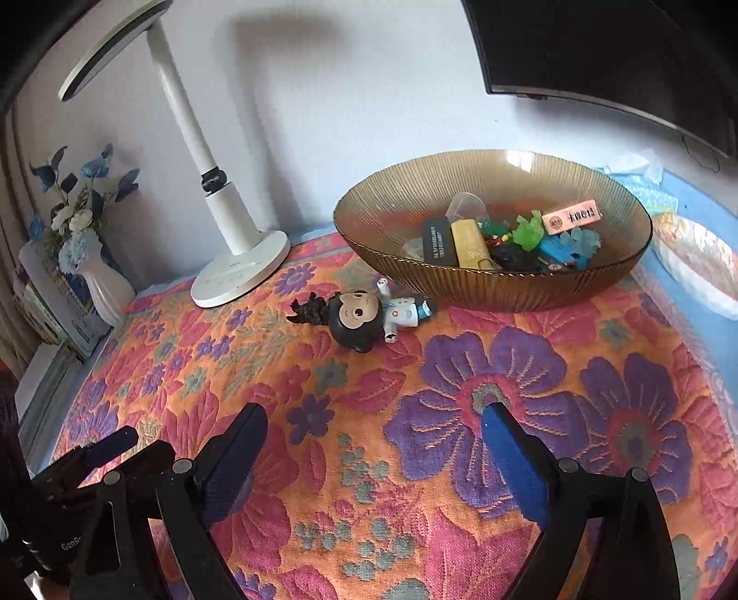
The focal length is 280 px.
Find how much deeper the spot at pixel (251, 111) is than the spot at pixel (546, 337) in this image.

5.2 in

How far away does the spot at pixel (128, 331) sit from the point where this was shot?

13.5 in

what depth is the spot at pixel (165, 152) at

12.4 in

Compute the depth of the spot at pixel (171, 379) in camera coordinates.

9.2 in

